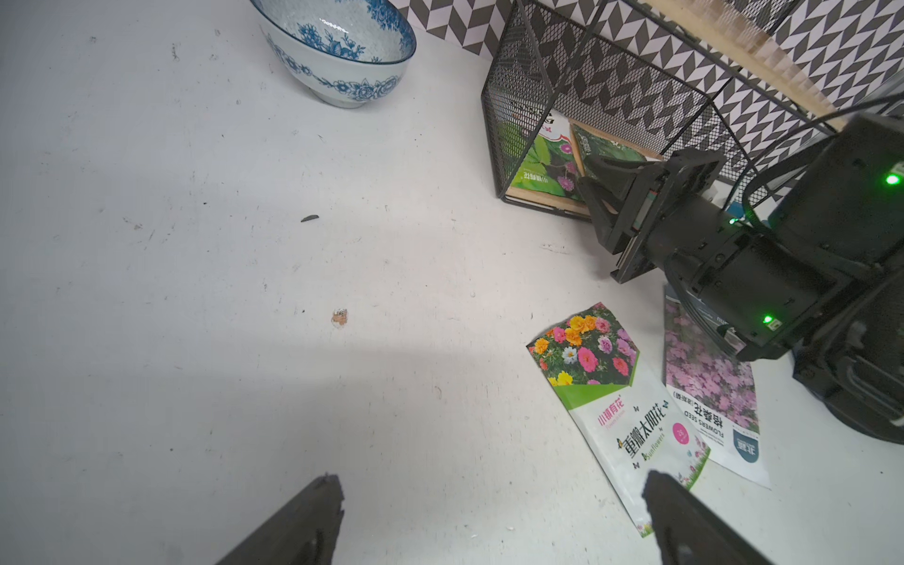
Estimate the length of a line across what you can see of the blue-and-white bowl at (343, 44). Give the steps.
Physical span ~ 10.6 cm
Edges: (276, 53), (413, 53)
Span in the image = 413 - 276 = 137 px
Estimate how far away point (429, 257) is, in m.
0.250
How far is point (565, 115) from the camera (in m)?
0.414
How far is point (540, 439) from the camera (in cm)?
22.1
